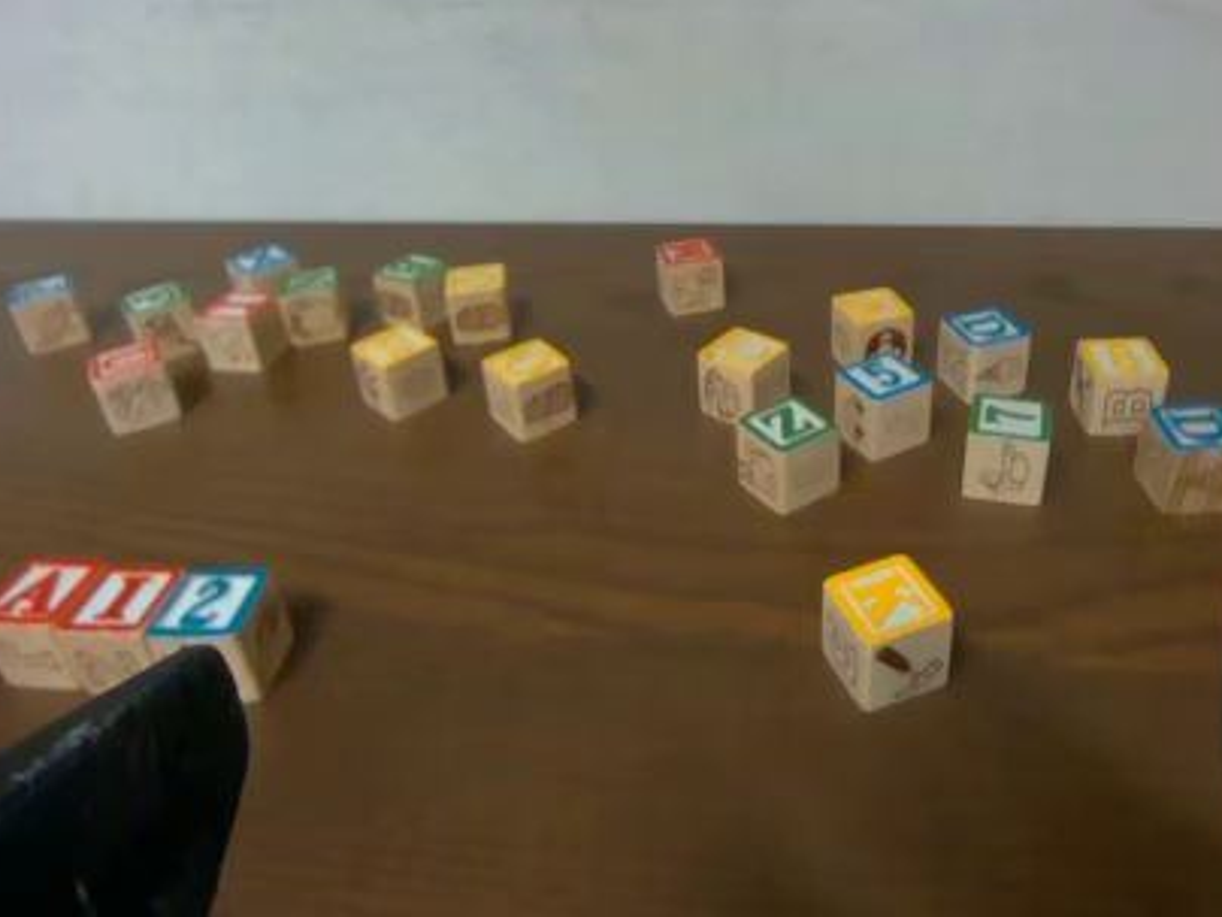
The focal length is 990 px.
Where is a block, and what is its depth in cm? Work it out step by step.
Location: (884, 609)
Opposite edges: (865, 564), (909, 696)
Apparent span = sqrt((909 - 865)^2 + (696 - 564)^2) = 139 px
Physical span: about 4.1 cm
Depth = focal length * physical span / apparent span = 990 * 4.1 / 139 = 29.2 cm
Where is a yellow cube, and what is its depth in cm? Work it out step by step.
Location: (527, 370)
Opposite edges: (514, 346), (546, 431)
Apparent span = sqrt((546 - 514)^2 + (431 - 346)^2) = 91 px
Physical span: about 4.0 cm
Depth = focal length * physical span / apparent span = 990 * 4.0 / 91 = 43.5 cm
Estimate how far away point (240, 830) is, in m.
0.28
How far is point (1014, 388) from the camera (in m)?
0.44
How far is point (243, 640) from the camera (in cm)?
30.3
